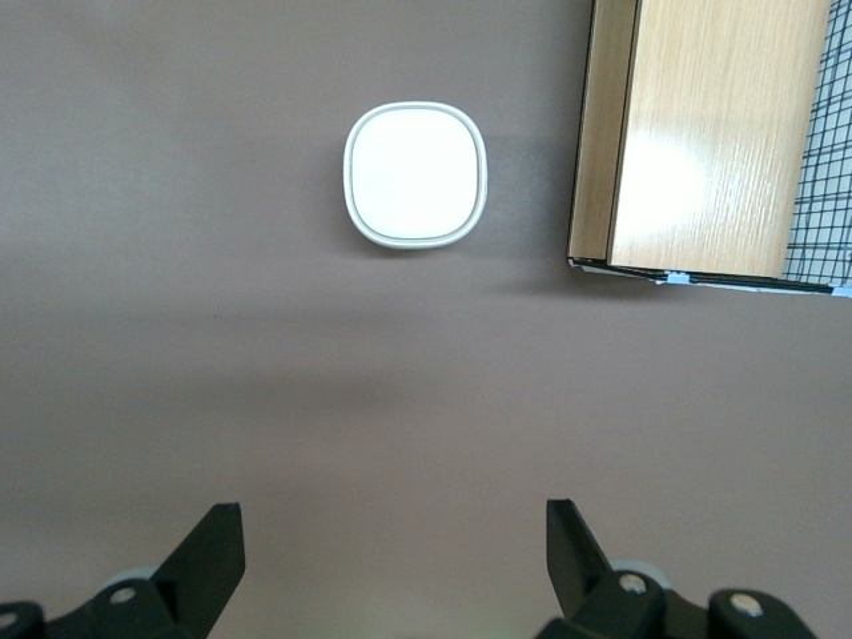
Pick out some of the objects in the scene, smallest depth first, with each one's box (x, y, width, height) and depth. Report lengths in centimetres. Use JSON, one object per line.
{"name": "light wooden box", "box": [568, 0, 263, 278], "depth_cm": 43.1}
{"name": "white rounded square container", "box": [343, 101, 144, 148], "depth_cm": 46.7}

